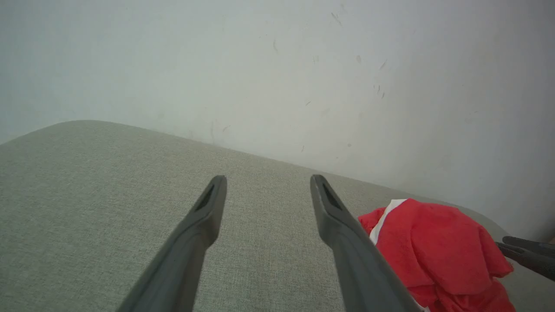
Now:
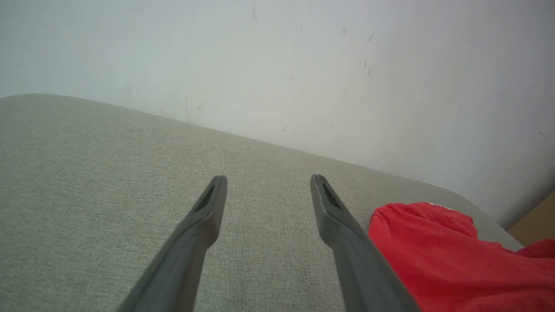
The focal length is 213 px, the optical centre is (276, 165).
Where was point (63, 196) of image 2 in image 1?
[118, 213]
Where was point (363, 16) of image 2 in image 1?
[376, 45]
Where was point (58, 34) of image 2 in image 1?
[103, 67]
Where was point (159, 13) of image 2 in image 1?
[191, 49]
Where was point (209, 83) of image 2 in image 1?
[233, 108]
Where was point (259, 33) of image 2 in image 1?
[280, 63]
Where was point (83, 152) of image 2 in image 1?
[130, 174]
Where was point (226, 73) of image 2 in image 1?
[248, 99]
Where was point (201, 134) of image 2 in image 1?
[227, 156]
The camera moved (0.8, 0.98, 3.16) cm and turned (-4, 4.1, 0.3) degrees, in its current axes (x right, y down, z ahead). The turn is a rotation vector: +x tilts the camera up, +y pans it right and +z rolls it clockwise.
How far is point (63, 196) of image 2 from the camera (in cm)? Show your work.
Same point in image 1: (118, 213)
Lens distortion: too large to triangulate
Estimated depth ≈ 19.6 cm
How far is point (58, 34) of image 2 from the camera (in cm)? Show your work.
Same point in image 1: (103, 67)
Lens distortion: too large to triangulate
Estimated depth ≈ 43.5 cm
